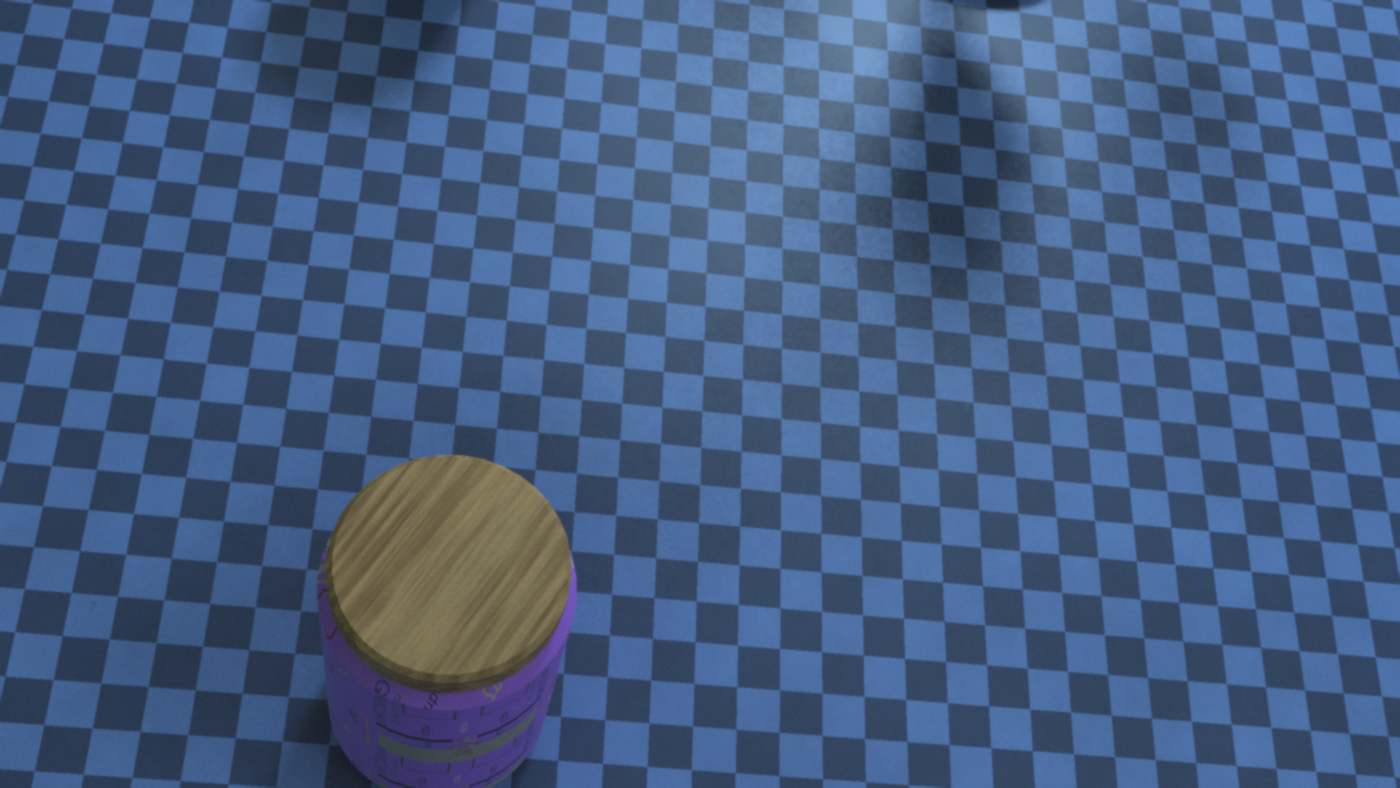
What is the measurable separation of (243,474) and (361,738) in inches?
5.77

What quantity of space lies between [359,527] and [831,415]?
10.64 inches

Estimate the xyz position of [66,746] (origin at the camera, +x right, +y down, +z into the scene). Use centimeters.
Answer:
(-23.6, 13.1, 64.4)

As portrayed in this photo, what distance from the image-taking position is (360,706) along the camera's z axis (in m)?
0.573

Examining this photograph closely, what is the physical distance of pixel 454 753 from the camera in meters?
0.593

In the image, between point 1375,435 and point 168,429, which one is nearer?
point 168,429

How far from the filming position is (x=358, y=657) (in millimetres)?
543

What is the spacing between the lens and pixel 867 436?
2.486ft

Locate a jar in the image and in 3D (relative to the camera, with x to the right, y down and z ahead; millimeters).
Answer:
(443, 622), at (-80, 71, 539)

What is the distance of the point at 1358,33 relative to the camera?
91.4cm

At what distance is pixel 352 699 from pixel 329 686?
37mm

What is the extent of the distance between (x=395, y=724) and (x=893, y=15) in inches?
18.39

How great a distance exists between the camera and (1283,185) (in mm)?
859

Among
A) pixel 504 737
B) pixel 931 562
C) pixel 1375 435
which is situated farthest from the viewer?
pixel 1375 435

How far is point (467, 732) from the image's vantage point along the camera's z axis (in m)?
0.573

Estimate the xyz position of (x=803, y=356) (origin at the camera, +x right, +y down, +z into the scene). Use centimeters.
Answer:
(4.6, -1.7, 77.1)

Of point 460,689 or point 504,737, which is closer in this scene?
point 460,689

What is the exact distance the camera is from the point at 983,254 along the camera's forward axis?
812mm
